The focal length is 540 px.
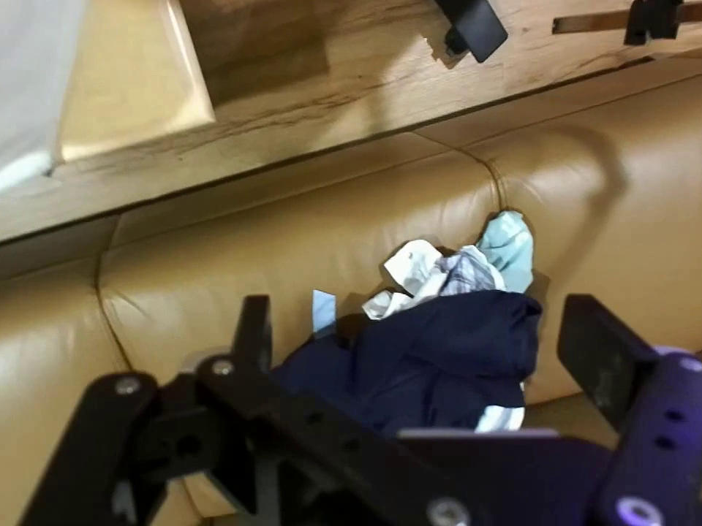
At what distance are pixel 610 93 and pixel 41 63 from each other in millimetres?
866

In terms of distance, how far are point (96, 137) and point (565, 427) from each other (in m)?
0.872

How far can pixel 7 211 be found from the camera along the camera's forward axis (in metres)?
1.047

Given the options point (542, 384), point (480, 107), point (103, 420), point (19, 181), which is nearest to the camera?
point (103, 420)

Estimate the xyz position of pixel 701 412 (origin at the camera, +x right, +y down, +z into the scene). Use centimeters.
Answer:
(6.1, 2.6, 9.7)

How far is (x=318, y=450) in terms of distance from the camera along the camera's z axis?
8.3 cm

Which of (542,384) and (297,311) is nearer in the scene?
(297,311)

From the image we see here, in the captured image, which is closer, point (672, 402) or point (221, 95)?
point (672, 402)

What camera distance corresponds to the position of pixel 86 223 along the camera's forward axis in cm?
100.7

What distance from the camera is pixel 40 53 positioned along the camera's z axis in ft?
1.502

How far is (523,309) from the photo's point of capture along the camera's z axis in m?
0.749

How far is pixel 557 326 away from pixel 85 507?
924mm

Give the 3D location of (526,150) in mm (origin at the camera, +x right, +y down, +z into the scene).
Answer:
(263, -170, 829)

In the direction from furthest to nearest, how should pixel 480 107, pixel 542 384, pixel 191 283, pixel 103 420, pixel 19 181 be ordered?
pixel 480 107 > pixel 542 384 > pixel 191 283 > pixel 19 181 > pixel 103 420

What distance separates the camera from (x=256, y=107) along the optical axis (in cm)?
109.6

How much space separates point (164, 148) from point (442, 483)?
3.657 feet

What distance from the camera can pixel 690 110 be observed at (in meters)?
0.853

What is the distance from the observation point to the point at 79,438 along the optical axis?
0.296ft

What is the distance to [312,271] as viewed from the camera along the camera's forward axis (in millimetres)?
752

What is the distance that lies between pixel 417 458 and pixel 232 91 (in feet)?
3.570

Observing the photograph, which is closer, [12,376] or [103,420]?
[103,420]

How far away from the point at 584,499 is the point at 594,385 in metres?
0.068

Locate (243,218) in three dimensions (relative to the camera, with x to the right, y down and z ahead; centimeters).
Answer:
(-16.2, -6.6, 79.2)
